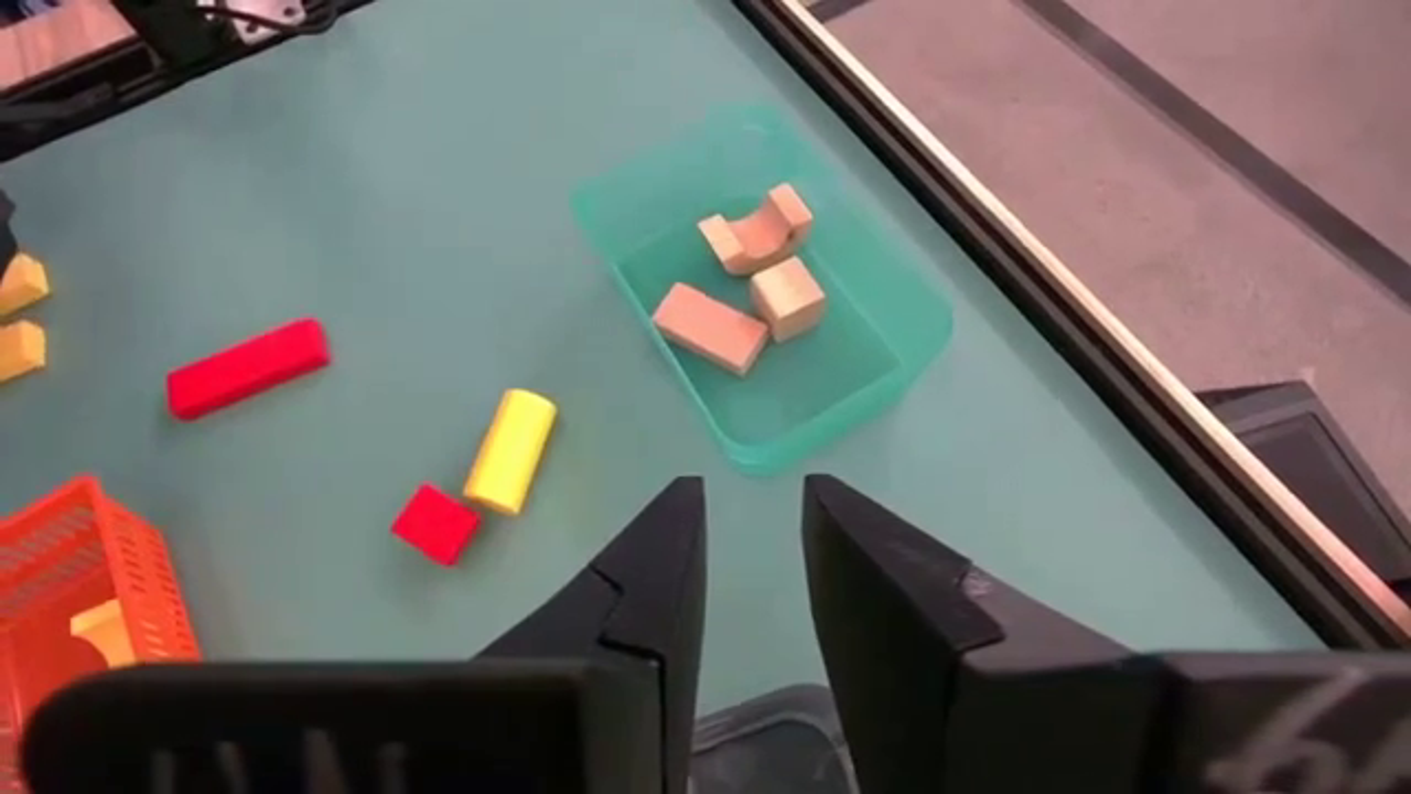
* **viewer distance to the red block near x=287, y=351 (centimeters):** 42.5
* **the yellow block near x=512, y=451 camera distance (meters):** 0.371
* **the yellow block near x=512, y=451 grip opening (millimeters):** 29
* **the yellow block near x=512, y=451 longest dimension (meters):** 0.063
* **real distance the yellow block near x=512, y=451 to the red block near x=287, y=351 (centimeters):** 16.8
